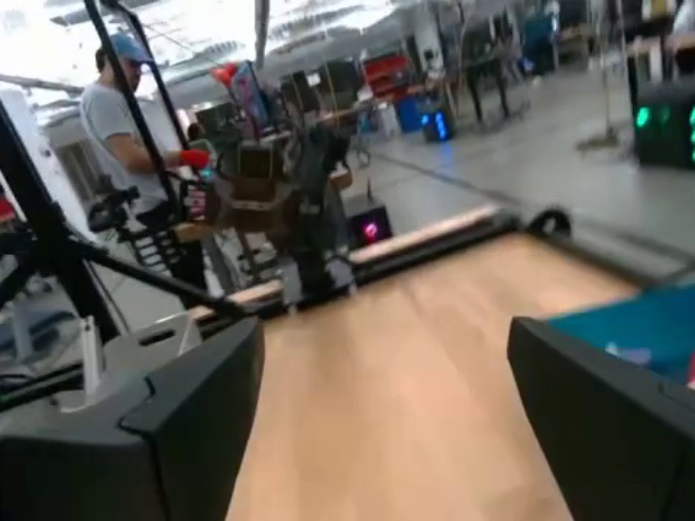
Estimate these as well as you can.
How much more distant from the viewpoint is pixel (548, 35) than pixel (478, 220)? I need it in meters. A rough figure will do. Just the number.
4.9

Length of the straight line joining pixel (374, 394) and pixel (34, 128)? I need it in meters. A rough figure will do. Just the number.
5.6

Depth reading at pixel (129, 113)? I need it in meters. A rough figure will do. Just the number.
2.1

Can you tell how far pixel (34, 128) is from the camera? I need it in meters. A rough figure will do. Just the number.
4.8

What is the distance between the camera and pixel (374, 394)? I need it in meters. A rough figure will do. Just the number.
0.5

